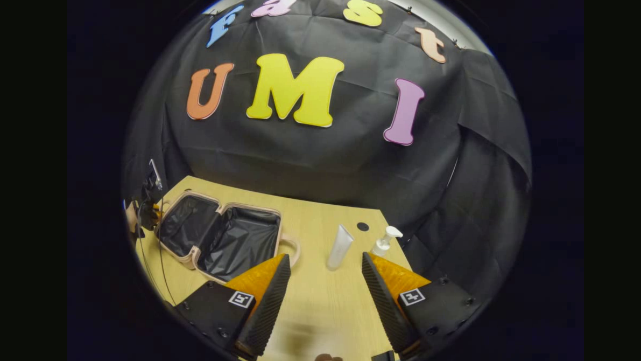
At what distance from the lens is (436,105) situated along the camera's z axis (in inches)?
24.44

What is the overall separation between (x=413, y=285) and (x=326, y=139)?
2.184 feet

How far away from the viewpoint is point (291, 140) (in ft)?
2.269

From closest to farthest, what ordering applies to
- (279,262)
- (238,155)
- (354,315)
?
1. (279,262)
2. (354,315)
3. (238,155)

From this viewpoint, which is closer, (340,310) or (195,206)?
(340,310)

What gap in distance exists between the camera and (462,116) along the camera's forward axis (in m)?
0.635

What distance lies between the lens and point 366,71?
1.844ft

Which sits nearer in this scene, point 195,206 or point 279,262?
point 279,262

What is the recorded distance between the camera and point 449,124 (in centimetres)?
66.4

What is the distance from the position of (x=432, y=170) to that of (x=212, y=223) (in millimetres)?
973

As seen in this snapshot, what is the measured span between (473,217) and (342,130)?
0.819 meters

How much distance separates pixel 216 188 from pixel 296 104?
551mm

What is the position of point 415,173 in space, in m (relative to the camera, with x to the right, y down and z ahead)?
(0.465, -0.046, 0.783)

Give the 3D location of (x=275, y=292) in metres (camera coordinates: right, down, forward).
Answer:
(-0.029, 0.080, 0.088)

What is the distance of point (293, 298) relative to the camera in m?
0.344

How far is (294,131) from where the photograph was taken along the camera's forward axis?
2.216 feet

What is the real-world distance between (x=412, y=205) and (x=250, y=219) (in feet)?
2.662

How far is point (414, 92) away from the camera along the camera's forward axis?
592mm

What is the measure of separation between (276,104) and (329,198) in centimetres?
52.1

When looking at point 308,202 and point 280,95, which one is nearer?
point 280,95

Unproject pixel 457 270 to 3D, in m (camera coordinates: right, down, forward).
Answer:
(0.764, 0.546, 0.624)

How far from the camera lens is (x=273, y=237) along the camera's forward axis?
49.5cm

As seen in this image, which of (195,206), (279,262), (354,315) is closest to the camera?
(279,262)
